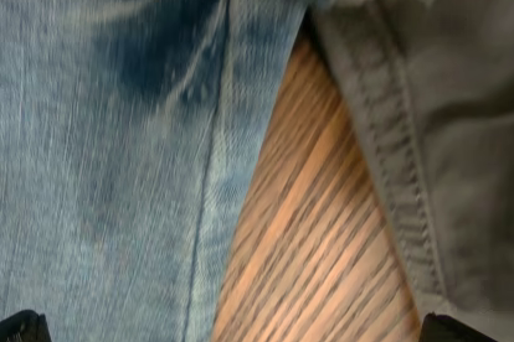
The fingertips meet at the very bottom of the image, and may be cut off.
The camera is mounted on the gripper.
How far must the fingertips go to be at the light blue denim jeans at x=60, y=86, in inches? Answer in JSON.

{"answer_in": 2.8}

